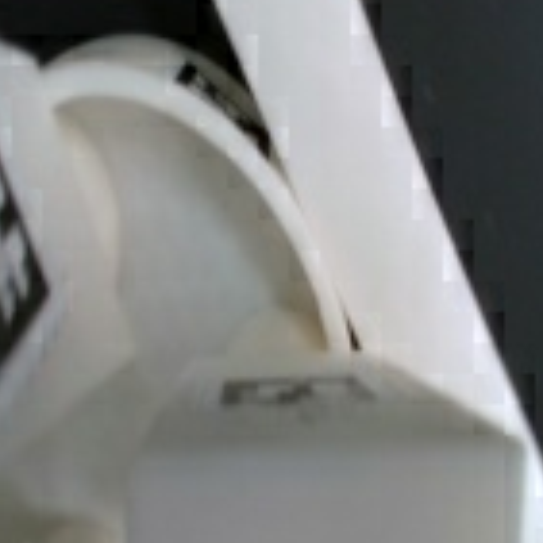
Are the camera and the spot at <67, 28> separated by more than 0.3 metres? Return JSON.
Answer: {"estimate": false}
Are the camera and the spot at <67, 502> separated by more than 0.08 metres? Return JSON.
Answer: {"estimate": true}
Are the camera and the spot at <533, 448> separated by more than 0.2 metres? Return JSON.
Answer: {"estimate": false}
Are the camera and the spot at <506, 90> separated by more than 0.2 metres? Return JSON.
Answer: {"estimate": false}
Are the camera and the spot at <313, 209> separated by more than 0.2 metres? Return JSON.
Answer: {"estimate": false}
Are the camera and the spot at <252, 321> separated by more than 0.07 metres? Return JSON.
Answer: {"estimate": true}
